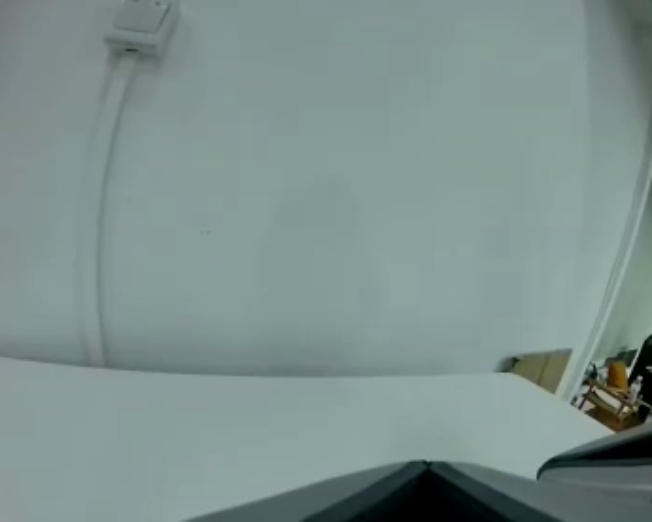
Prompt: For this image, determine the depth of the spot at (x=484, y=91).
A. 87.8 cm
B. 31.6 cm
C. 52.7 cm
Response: C.

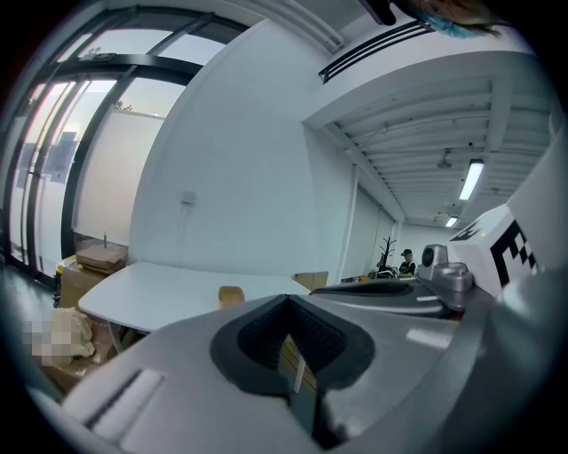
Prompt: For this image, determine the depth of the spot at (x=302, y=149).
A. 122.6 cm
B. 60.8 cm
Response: A.

